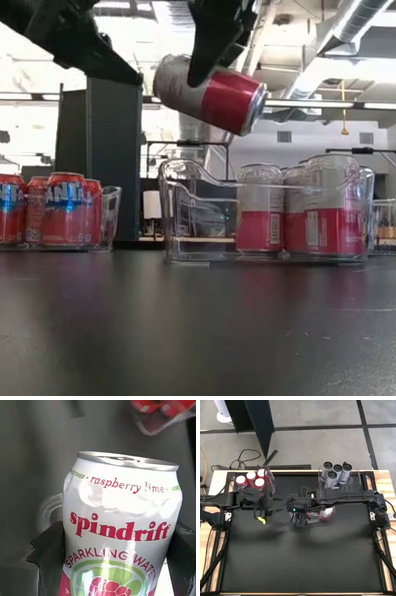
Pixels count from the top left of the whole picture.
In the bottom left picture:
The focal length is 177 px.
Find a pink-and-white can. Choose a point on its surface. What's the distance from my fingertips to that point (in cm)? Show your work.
Where the fingertips would meet: pixel (105, 528), depth ≈ 10.9 cm
Pink-and-white can: pixel (121, 517), depth ≈ 7.5 cm
Forward = object depth - fingertip depth = 7.5 - 10.9 = -3.4 cm
Right of the fingertips ≈ 0.4 cm
Down from the fingertips ≈ -1.1 cm
Straight-line distance = √(forward² + right² + down²) = √((-3.4)² + 0.4² + (-1.1)²) = 3.6 cm
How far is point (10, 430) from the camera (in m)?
0.297
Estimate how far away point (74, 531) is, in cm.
8.6
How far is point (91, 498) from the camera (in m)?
0.079
